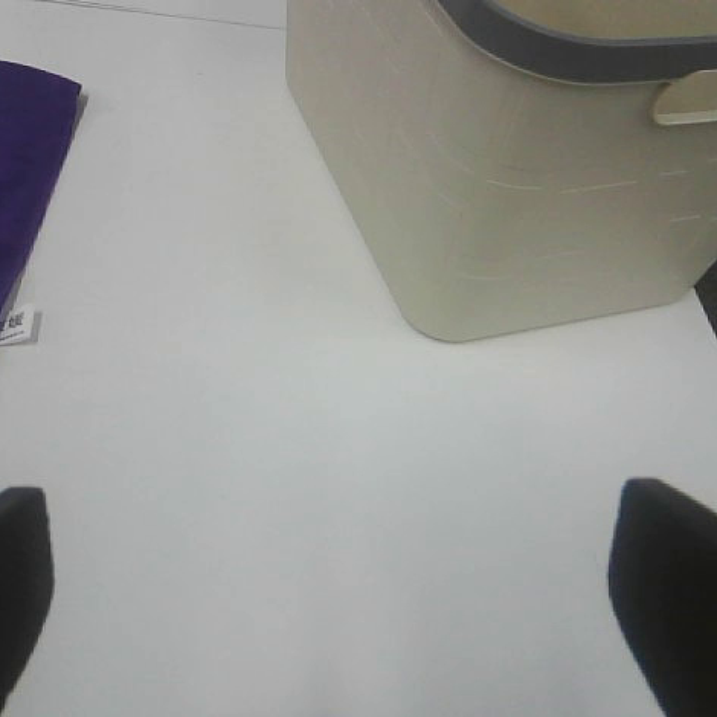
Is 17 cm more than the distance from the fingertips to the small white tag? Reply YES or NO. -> NO
